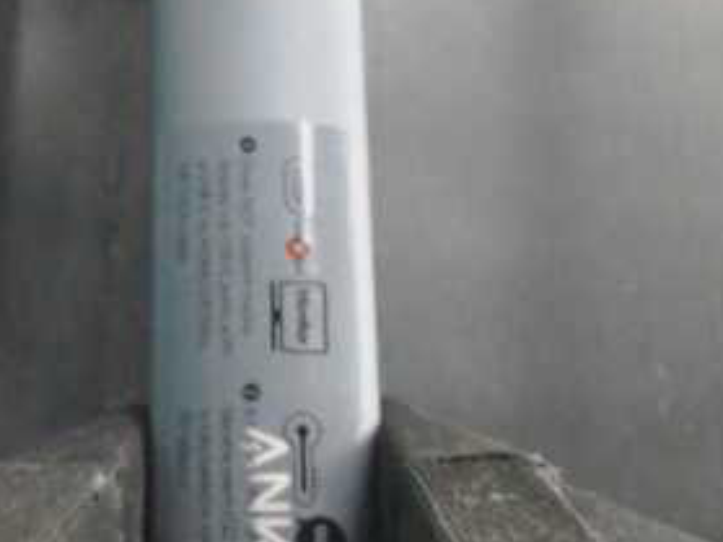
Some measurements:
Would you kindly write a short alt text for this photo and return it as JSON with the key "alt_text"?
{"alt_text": "Close-up of a pale object with printed text and icons between two dark gripper fingers"}
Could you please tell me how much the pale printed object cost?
Can't tell from the photo.
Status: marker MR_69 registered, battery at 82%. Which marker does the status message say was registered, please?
The registered marker is MR_69.
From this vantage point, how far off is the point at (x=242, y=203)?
15.4 cm
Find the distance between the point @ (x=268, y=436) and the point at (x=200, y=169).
2.6 cm
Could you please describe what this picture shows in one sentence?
A pale, printed object with small diagrams and lines of text sits between two dark grey gripper fingers, against a plain grey background.
